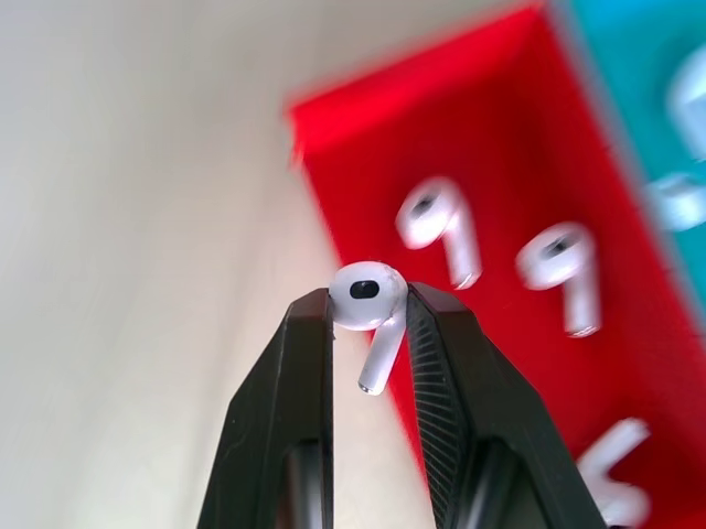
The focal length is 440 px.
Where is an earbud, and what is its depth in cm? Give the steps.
Location: (435, 212)
Edges: (408, 196), (478, 255)
Size in pixels = √((478 - 408)² + (255 - 196)²) = 92 px
Physical size ≈ 3.4 cm
Distance from the camera = focal length · physical size / size in pixels = 440 · 3.4 / 92 = 16.3 cm
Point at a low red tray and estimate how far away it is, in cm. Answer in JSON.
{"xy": [487, 110], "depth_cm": 16.1}
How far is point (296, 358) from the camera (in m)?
0.069
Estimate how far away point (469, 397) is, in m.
0.061
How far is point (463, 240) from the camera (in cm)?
15.7
